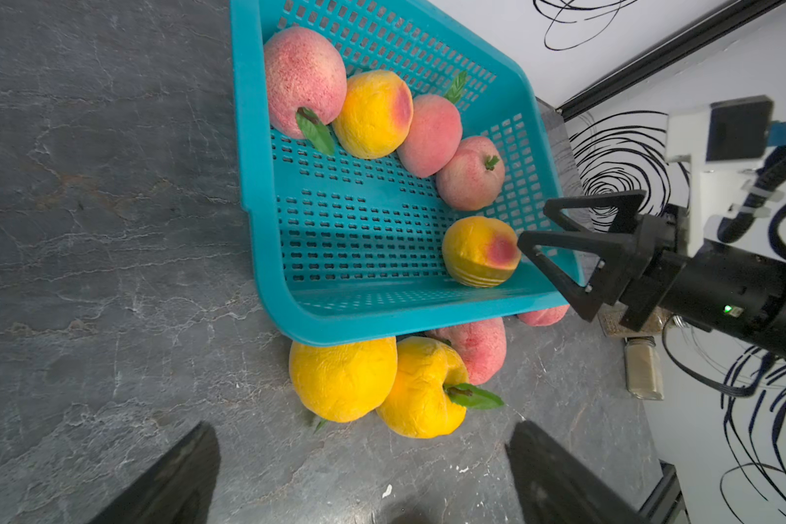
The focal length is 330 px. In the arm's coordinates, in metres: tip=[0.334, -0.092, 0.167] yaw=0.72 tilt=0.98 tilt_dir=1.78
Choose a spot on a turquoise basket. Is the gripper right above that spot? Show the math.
Turquoise basket: pixel (351, 222)
Where the gripper would land: (219, 403)
Error right in the image: about 0.099 m
Error up in the image: about 0.145 m
Image right, in the arm's axes = (cos(yaw), sin(yaw)) = (cos(0.72), sin(0.72)) = (0.752, 0.659)
Image up, in the arm's axes = (-sin(yaw), cos(yaw)) = (-0.659, 0.752)
Move = error right * image right + error up * image up = 0.099 * (0.752, 0.659) + 0.145 * (-0.659, 0.752) = (-0.021, 0.174) m
New position = tip + move = (0.334, -0.092) + (-0.021, 0.174) = (0.313, 0.082) m
Distance to move = sqrt((-0.021)^2 + 0.174^2) = 0.175 m
Lined up (within 0.02 m)? 0.175 >= 0.02, so no
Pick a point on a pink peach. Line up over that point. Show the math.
Pink peach: pixel (426, 151)
Where the gripper would land: (219, 403)
Error right in the image: about 0.156 m
Error up in the image: about 0.216 m
Image right, in the arm's axes = (cos(yaw), sin(yaw)) = (cos(0.72), sin(0.72)) = (0.752, 0.659)
Image up, in the arm's axes = (-sin(yaw), cos(yaw)) = (-0.659, 0.752)
Move = error right * image right + error up * image up = 0.156 * (0.752, 0.659) + 0.216 * (-0.659, 0.752) = (-0.025, 0.265) m
New position = tip + move = (0.334, -0.092) + (-0.025, 0.265) = (0.309, 0.173) m
Distance to move = sqrt((-0.025)^2 + 0.265^2) = 0.266 m
Lined up to begin with (within 0.02 m)? 0.266 >= 0.02, so no
